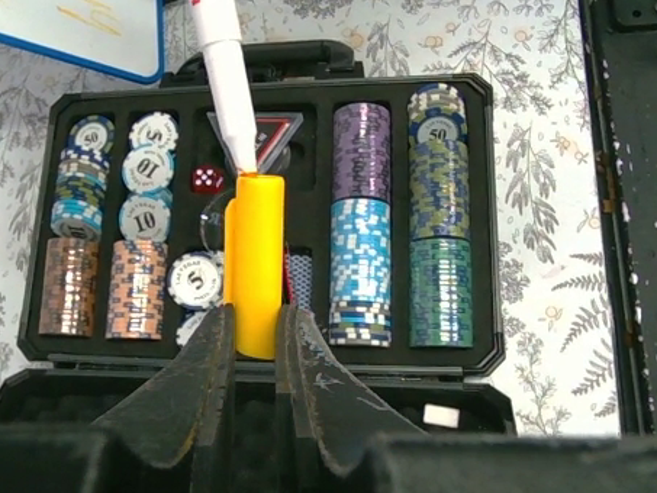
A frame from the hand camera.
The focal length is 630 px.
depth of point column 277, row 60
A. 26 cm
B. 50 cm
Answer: B. 50 cm
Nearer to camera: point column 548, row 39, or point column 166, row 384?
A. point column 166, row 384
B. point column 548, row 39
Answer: A. point column 166, row 384
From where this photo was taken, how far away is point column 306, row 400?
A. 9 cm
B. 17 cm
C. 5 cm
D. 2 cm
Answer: A. 9 cm
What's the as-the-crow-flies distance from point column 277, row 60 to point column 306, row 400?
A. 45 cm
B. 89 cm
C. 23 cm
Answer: A. 45 cm
